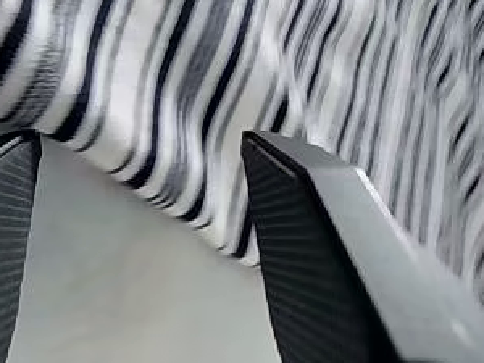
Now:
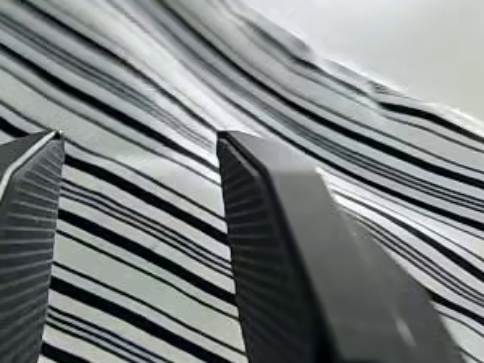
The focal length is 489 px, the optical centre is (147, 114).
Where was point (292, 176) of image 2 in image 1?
on the gripper
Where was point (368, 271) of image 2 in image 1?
on the gripper
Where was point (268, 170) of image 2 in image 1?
on the gripper
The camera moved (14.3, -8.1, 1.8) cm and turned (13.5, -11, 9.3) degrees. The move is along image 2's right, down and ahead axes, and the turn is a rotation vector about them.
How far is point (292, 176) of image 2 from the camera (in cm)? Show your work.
In image 1: it moves with the camera, so can't triangulate
Depth by eye: about 7.5 cm
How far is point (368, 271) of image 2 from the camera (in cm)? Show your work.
In image 1: it moves with the camera, so can't triangulate
Depth by eye: about 6.1 cm
